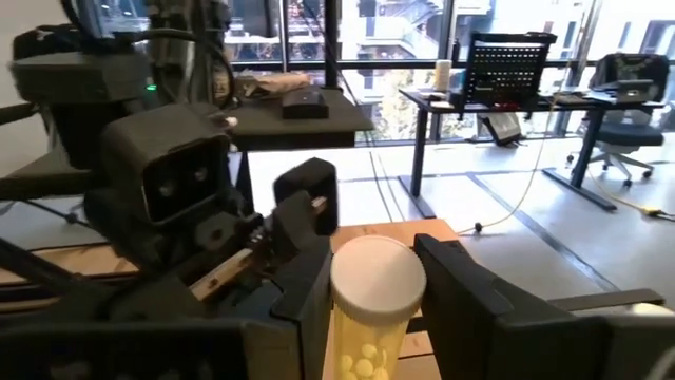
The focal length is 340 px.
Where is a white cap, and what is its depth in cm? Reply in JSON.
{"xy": [378, 278], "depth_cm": 9.2}
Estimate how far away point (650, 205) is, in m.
2.538
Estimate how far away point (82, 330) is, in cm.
3.5
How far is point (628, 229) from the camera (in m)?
2.245
